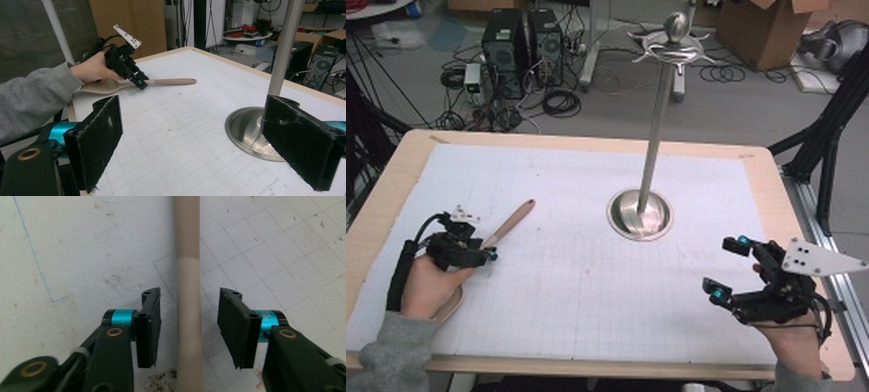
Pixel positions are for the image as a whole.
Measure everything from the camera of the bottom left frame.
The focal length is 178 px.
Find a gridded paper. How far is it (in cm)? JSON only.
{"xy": [285, 257], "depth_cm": 12.5}
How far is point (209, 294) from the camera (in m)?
0.116
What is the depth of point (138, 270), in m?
0.121
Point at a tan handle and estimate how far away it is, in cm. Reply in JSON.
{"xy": [188, 297], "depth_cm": 9.4}
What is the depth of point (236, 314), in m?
0.075
